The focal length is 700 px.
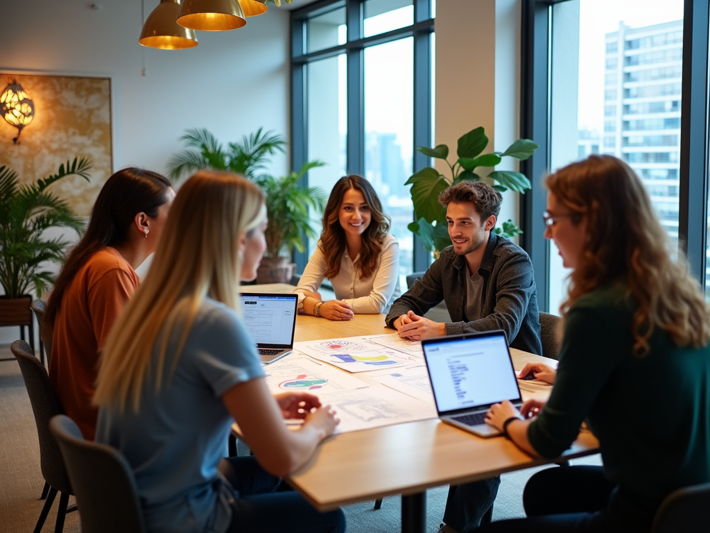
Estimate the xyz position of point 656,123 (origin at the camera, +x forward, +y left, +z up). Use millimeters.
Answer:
(4199, -1807, 853)

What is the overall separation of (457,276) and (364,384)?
3.30 ft

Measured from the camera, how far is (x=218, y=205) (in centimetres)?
147

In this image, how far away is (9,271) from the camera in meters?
5.26

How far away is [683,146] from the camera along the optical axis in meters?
3.96

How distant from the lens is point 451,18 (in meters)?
5.05

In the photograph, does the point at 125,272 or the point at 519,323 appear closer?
the point at 125,272

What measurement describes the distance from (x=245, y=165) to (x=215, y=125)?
0.68 m

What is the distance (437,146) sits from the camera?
482 cm

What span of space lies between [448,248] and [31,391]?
1.74 metres

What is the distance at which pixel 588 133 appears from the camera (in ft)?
15.5

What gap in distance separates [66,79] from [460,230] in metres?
5.12

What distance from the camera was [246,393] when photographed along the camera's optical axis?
140 centimetres

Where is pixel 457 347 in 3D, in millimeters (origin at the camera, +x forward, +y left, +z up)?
(1812, -266, -209)

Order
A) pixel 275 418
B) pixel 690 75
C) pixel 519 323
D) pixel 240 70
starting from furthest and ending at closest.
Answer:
pixel 240 70
pixel 690 75
pixel 519 323
pixel 275 418

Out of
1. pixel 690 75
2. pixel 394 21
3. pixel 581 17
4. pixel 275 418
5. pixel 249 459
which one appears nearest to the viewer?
pixel 275 418

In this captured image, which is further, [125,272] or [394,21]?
[394,21]

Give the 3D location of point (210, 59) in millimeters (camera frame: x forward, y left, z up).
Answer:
(7320, 1508, 2159)

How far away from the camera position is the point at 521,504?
9.89ft

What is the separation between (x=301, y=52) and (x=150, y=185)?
5823 mm

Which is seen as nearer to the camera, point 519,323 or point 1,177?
point 519,323

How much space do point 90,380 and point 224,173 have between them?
3.11ft

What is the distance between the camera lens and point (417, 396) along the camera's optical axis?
1.98m
